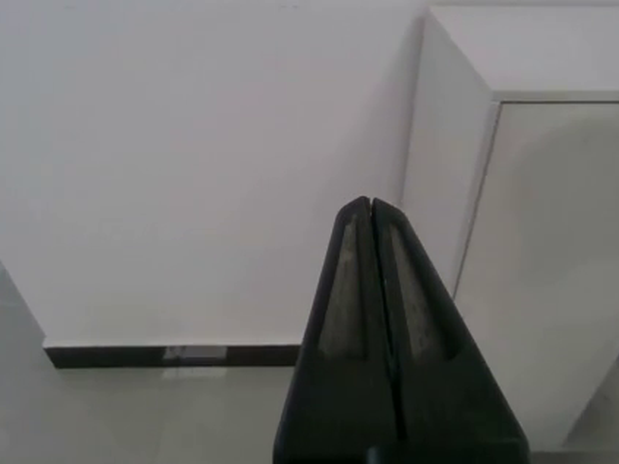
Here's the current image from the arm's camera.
Guess how far the surface at <97, 375> is from the lens. Reply in plain English.

The surface at <97, 375> sits about 101.7 cm away.

Which is the far one, the surface at <460, 230> or the surface at <229, 283>? Reply in plain English.

My answer is the surface at <229, 283>.

How far into the scene is the surface at <98, 346>, counting from the camera? Reply in plain English.

Roughly 98.1 cm.

farther from camera: the surface at <533, 151> or the surface at <404, 46>? Reply in plain English.

The farther one is the surface at <404, 46>.

Say the depth of the surface at <615, 90>. Reply in plain English.

Its depth is about 34.9 cm.

Estimate the real-world distance between the surface at <229, 283> and the surface at <98, 346>. Reply in plain English.

Looks like 33.0 cm.

